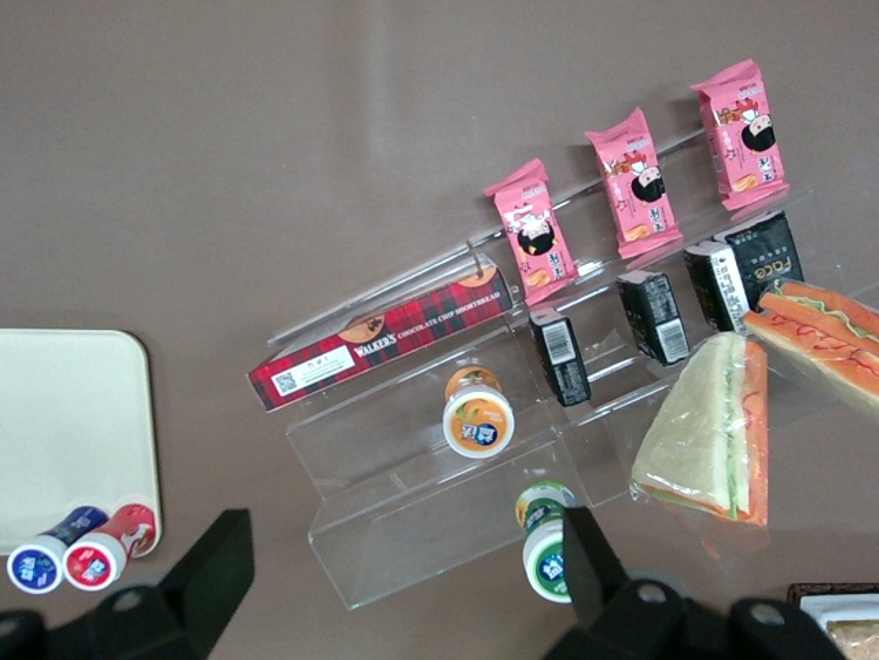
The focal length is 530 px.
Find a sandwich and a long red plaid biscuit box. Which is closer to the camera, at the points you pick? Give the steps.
Sandwich: at (703, 454), depth ~ 34.3 cm
Long red plaid biscuit box: at (297, 371), depth ~ 46.2 cm
Depths: 34.3 < 46.2
Answer: sandwich
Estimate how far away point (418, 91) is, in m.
0.530
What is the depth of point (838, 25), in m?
0.514
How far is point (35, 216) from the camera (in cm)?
55.5
